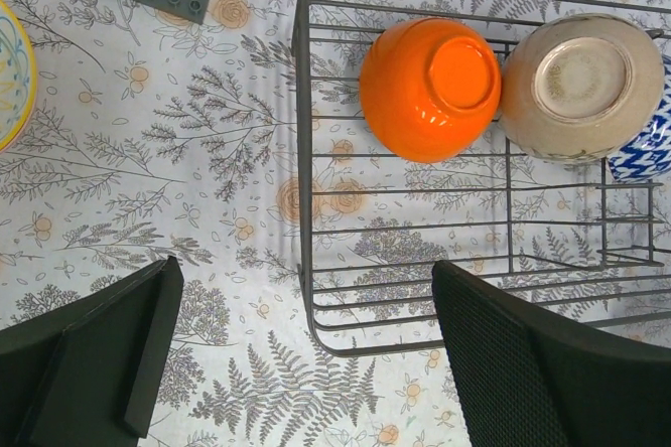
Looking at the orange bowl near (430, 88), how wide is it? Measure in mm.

About 107 mm across.

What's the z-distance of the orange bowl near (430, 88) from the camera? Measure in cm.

Roughly 30.4 cm from the viewpoint.

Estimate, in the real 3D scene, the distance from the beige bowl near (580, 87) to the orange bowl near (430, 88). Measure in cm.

Best guess: 10.3 cm.

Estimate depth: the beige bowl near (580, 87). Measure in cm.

The depth is 29.7 cm.

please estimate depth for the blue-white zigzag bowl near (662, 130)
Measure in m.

0.329 m from the camera.

